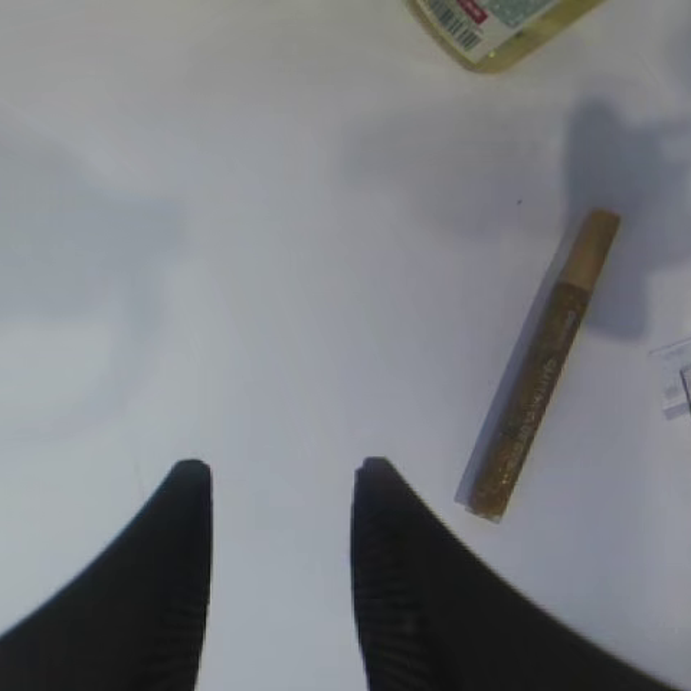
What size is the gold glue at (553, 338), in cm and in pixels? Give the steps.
True size ≈ 13.0 cm
Edge pixels: (481, 516), (605, 211)
Size in pixels = sqrt((605 - 481)^2 + (516 - 211)^2) = 329 px
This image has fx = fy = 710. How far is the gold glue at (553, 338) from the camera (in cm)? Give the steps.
Distance = focal length * true size / size in pixels = 710 * 13.0 / 329 = 28.1 cm
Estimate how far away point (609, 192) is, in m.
0.289
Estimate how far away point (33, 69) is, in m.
0.266
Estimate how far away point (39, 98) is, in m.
0.267
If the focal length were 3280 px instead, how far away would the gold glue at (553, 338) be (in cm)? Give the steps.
Distance = focal length * true size / size in pixels = 3280 * 13.0 / 329 = 129.6 cm
